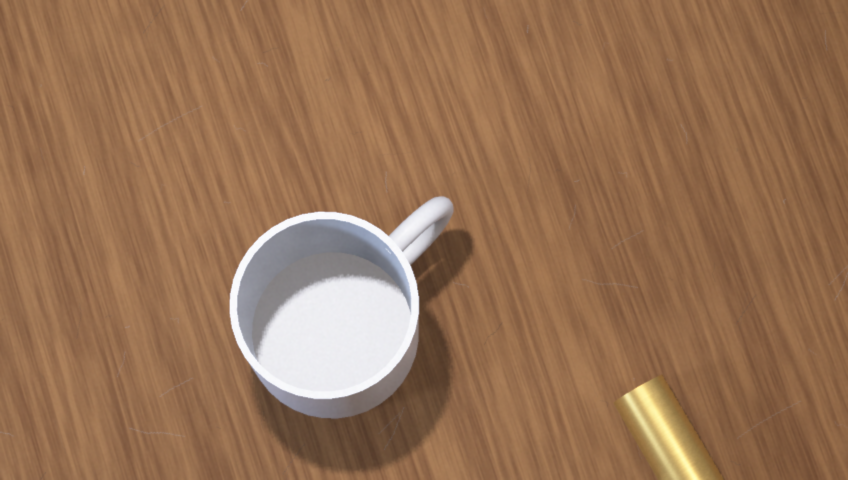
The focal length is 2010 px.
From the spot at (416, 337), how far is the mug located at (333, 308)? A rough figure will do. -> My estimate is 60 mm.
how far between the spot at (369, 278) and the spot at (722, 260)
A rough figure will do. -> Approximately 172 mm.
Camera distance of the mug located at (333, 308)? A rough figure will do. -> It's roughly 966 mm from the lens.
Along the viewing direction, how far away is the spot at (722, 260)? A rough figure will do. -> The spot at (722, 260) sits about 975 mm away.
